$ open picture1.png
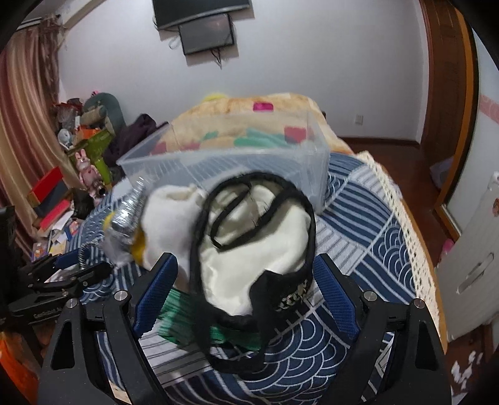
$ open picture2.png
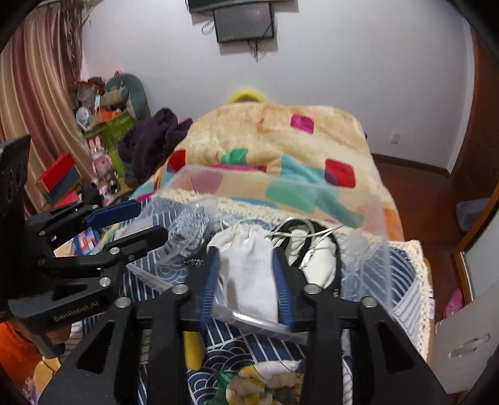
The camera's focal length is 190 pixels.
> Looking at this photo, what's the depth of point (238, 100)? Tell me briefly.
It's 130.1 centimetres away.
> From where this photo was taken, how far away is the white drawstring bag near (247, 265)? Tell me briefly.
The depth is 16.0 centimetres.
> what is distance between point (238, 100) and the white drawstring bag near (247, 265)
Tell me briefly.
Estimated: 143.1 centimetres.
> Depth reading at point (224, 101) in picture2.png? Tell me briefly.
Roughly 135.2 centimetres from the viewpoint.
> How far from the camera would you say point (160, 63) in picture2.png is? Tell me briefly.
About 114.5 centimetres.
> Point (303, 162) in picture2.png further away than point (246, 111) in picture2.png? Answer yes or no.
No
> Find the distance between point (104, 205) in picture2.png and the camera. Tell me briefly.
It's about 68.2 centimetres away.
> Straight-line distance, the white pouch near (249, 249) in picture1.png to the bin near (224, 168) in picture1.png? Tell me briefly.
Somewhere around 9.5 centimetres.
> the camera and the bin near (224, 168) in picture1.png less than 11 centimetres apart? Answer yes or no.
No
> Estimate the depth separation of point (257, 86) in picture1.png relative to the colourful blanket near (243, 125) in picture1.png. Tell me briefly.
by 100.8 centimetres
